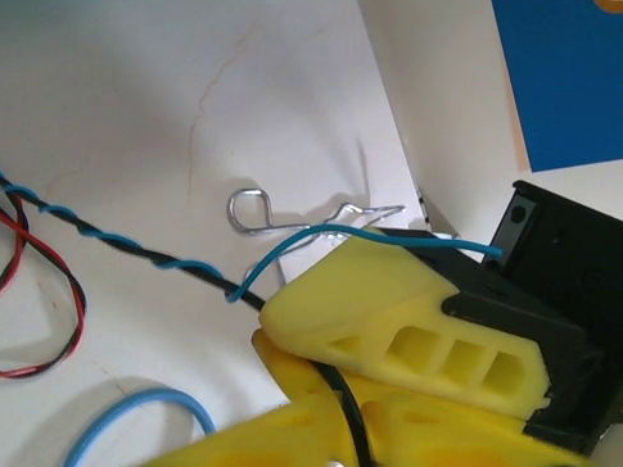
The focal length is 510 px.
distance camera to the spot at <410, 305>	10.1 centimetres
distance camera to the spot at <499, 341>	10.6 centimetres
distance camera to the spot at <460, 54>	62.0 centimetres
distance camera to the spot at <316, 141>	52.2 centimetres
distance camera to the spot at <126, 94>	37.6 centimetres
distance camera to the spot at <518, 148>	62.5 centimetres
